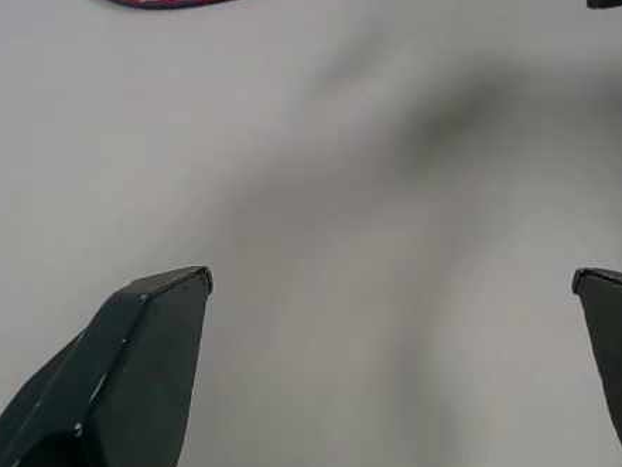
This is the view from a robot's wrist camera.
distance from the surface at (98, 280) to the surface at (137, 204) (centimetres):
4.1
the surface at (608, 280) vs the surface at (137, 204) nearer:
surface at (608, 280)
the surface at (495, 214) z distance from camera (centimetres):
21.3
the surface at (578, 146) depth estimate (centimetres):
23.9
farther one between the surface at (98, 280) and the surface at (501, 370):
surface at (98, 280)
lens-to-surface at (61, 361) distance (centimetres):
6.9
